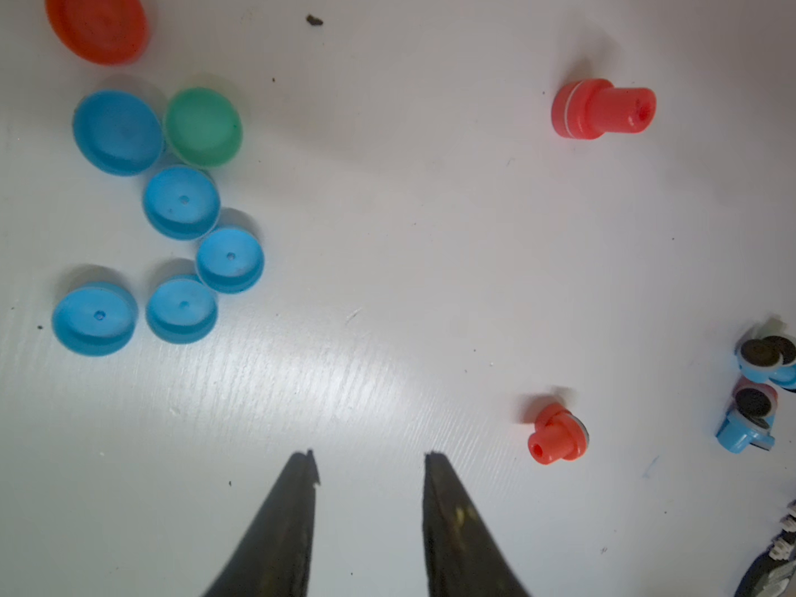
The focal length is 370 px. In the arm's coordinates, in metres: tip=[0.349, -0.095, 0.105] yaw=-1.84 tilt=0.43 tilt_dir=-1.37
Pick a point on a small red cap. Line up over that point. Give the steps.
Small red cap: at (97, 19)
Going straight down, the gripper lands at: (296, 324)
Error right in the picture ≈ -0.058 m
Error up in the picture ≈ 0.112 m
Picture right, in the arm's axes = (cos(yaw), sin(yaw)) = (cos(-1.84), sin(-1.84)) = (-0.266, -0.964)
Picture up, in the arm's axes = (-sin(yaw), cos(yaw)) = (0.964, -0.266)
Move = error right * picture right + error up * picture up = -0.058 * (-0.266, -0.964) + 0.112 * (0.964, -0.266) = (0.123, 0.026) m
Target = tip + move = (0.349, -0.095) + (0.123, 0.026) = (0.472, -0.069) m
Length of the move = sqrt(0.123^2 + 0.026^2) = 0.126 m
Lined up before the move (within 0.02 m)? 0.126 >= 0.02, so no
